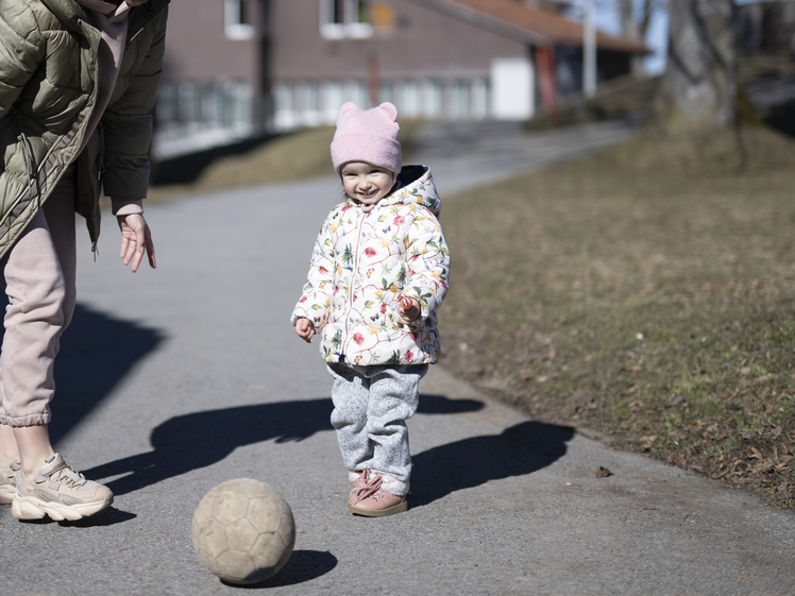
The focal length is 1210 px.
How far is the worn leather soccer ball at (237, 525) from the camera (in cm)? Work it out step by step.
Edge pixels: (243, 478), (243, 583)
Real size ≈ 29.8 cm
Size in the image = 583 - 478 = 105 px
Depth = focal length * real size / size in the image = 1210 * 29.8 / 105 = 343.4 cm
